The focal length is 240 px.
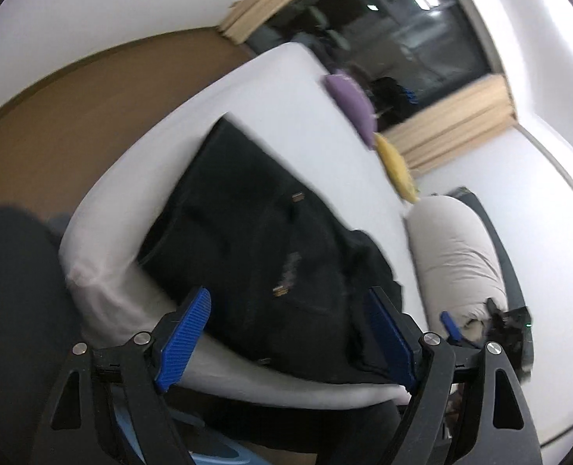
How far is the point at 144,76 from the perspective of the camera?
3.597ft

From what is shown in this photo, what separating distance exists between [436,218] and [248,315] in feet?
3.554

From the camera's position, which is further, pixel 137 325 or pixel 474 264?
pixel 474 264

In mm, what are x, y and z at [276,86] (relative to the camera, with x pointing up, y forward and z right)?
(447, 641, -33)

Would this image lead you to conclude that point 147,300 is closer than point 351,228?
Yes

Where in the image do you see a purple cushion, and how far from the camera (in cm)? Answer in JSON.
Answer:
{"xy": [352, 100], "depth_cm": 111.1}

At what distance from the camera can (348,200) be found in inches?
26.31

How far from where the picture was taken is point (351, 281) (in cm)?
39.2

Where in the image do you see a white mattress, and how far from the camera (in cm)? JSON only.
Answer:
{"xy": [278, 92], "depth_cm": 62.6}

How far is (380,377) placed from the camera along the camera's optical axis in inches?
13.48

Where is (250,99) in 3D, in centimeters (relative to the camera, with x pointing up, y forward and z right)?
(29.7, 47.8, -8.2)

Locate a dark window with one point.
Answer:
[391,34]

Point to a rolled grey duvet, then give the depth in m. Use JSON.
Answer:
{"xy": [457, 256], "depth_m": 0.829}

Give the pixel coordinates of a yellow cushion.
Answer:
(397, 170)

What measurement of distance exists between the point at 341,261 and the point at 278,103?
469 mm

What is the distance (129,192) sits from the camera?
0.201 metres

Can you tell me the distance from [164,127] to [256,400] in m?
0.364

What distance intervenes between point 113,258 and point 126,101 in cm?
129.5

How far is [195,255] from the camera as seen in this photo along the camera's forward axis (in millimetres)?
197

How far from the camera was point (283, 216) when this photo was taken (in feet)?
0.952

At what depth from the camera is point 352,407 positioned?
34.9 centimetres

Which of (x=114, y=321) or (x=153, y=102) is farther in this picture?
(x=153, y=102)
